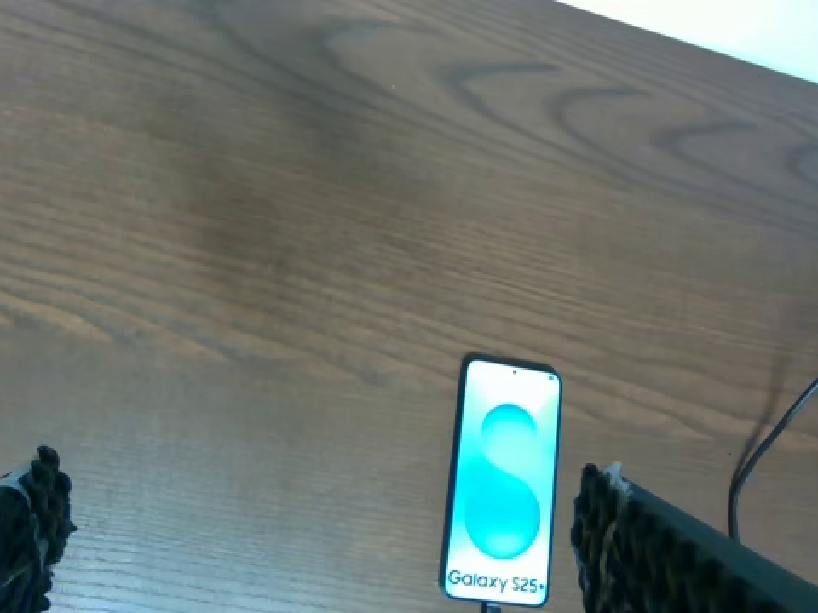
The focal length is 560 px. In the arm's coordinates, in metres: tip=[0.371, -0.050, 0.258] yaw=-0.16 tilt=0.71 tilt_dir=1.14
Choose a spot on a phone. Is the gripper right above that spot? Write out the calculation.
Phone: at (501, 494)
Spot straight below the gripper: (228, 451)
Offset right in the picture ~ 0.184 m
Offset up in the picture ~ -0.029 m
Picture right, in the arm's axes = (cos(yaw), sin(yaw)) = (cos(-0.16), sin(-0.16)) = (0.987, -0.159)
Picture up, in the arm's axes = (-sin(yaw), cos(yaw)) = (0.159, 0.987)
Move = offset right * picture right + offset up * picture up = 0.184 * (0.987, -0.159) + (-0.029) * (0.159, 0.987) = (0.177, -0.058) m
Goal = tip + move = (0.371, -0.050) + (0.177, -0.058) = (0.548, -0.108) m
Distance to move = sqrt(0.177**2 + (-0.058)**2) = 0.186 m
Lined up (within 0.02 m)? 0.186 >= 0.02, so no
